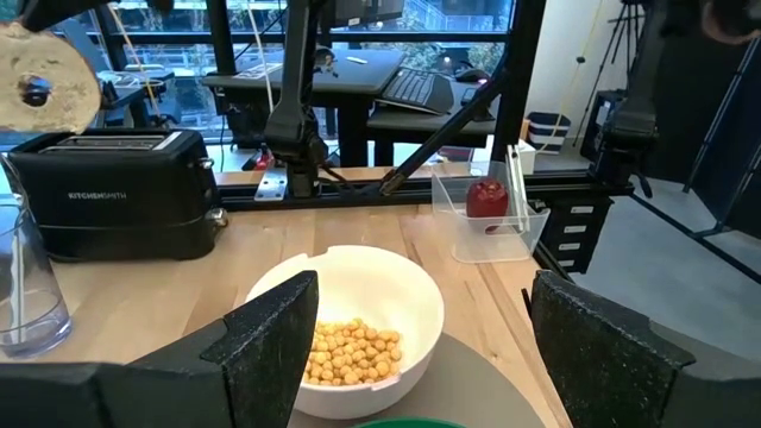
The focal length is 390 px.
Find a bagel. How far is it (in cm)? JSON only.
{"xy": [41, 57], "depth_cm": 34.9}
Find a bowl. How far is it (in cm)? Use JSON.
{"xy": [378, 289], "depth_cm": 42.7}
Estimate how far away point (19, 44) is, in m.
0.339
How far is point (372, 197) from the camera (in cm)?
69.9
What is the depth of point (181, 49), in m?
3.012
